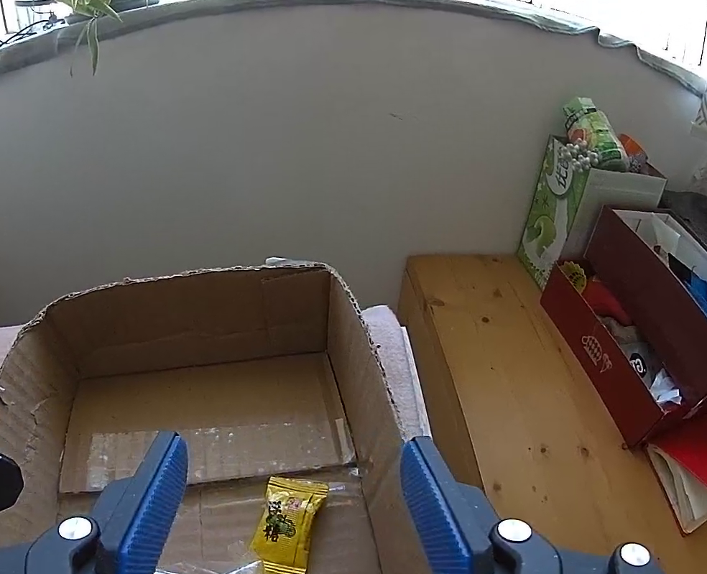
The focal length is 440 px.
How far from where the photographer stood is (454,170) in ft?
2.199

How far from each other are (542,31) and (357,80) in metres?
0.292

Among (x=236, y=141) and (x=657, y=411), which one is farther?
(x=236, y=141)

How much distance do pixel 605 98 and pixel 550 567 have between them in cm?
75.7

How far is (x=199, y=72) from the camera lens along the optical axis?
0.512 meters

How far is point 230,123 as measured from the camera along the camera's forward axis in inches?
22.33

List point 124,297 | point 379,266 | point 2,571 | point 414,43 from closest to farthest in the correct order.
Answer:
point 2,571, point 124,297, point 414,43, point 379,266

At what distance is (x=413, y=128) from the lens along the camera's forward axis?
616 mm

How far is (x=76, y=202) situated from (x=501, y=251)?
0.728m

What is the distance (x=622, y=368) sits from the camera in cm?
49.9

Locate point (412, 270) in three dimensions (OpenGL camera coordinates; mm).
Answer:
(100, 28, -740)

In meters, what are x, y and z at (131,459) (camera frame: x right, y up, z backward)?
(-0.109, -0.085, -0.188)

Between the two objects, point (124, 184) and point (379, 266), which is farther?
point (379, 266)

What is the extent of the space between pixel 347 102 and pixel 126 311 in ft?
1.538

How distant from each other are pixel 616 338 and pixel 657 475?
19.8cm

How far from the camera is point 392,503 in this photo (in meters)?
0.152

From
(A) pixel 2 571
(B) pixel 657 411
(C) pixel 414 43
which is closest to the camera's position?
(A) pixel 2 571

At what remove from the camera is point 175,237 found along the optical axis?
662mm

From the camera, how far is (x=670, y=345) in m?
0.471

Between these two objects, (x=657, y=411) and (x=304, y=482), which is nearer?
(x=304, y=482)

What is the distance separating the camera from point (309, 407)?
22.1cm

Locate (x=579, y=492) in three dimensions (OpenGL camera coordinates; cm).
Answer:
(27.9, -23.2, -43.7)

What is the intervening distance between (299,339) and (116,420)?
0.367 feet
